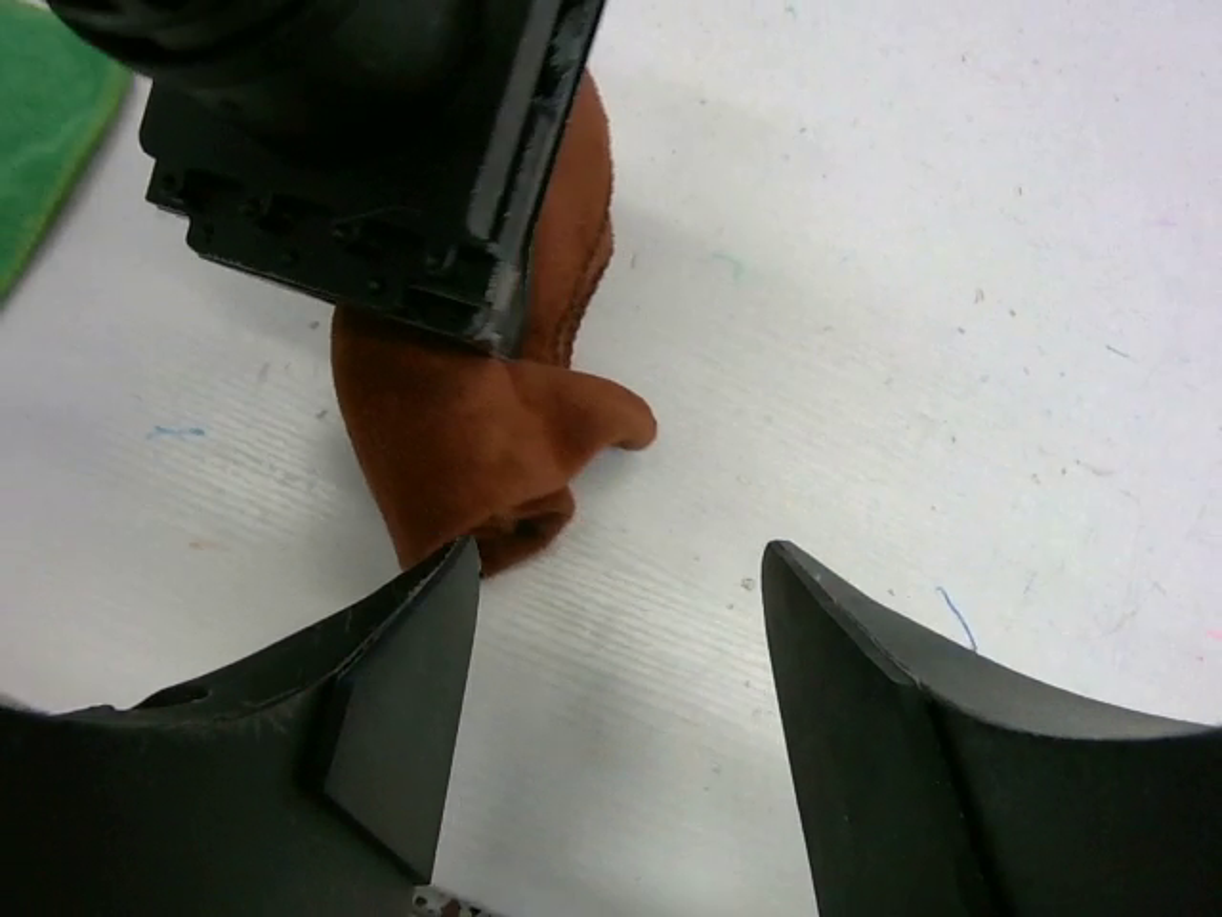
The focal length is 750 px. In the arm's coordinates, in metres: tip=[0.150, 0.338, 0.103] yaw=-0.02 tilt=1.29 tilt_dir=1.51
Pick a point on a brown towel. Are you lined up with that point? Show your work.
Brown towel: pixel (472, 444)
Going straight down, the gripper lands at: (584, 643)
Offset right in the picture ≈ -0.033 m
Offset up in the picture ≈ 0.035 m
Picture right, in the arm's axes = (cos(yaw), sin(yaw)) = (cos(-0.02), sin(-0.02)) = (1.000, -0.020)
Picture up, in the arm's axes = (-sin(yaw), cos(yaw)) = (0.020, 1.000)
Move = offset right · picture right + offset up · picture up = -0.033 · (1.000, -0.020) + 0.035 · (0.020, 1.000) = (-0.032, 0.036) m
New position = tip + move = (0.150, 0.338) + (-0.032, 0.036) = (0.118, 0.374) m
Length of the move = √((-0.032)² + 0.036²) = 0.048 m
Lined up (within 0.02 m)? 0.048 ≥ 0.02, so no
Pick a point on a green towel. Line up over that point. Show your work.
Green towel: pixel (62, 90)
Going straight down, the gripper lands at: (584, 643)
Offset right in the picture ≈ -0.186 m
Offset up in the picture ≈ 0.179 m
Picture right, in the arm's axes = (cos(yaw), sin(yaw)) = (cos(-0.02), sin(-0.02)) = (1.000, -0.020)
Picture up, in the arm's axes = (-sin(yaw), cos(yaw)) = (0.020, 1.000)
Move = offset right · picture right + offset up · picture up = -0.186 · (1.000, -0.020) + 0.179 · (0.020, 1.000) = (-0.182, 0.183) m
New position = tip + move = (0.150, 0.338) + (-0.182, 0.183) = (-0.032, 0.521) m
Length of the move = √((-0.182)² + 0.183²) = 0.258 m
Lined up already (within 0.02 m)? 0.258 ≥ 0.02, so no
